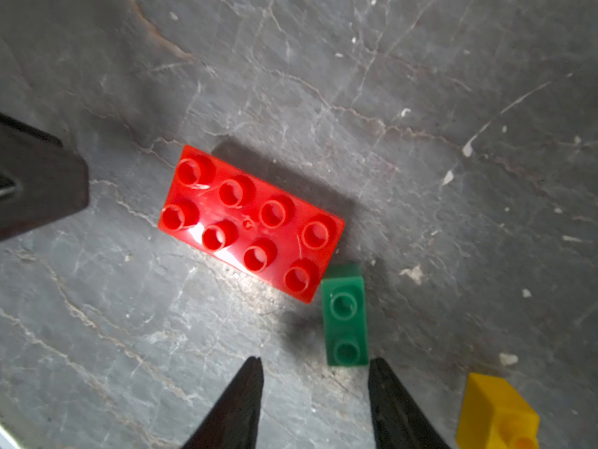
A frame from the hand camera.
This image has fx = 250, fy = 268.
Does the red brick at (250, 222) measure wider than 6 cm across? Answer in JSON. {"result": false}
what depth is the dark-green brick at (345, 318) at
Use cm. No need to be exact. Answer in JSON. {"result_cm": 9}
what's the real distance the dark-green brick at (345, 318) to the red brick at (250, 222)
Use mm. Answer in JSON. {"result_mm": 46}
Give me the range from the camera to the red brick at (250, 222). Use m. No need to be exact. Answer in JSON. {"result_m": 0.09}
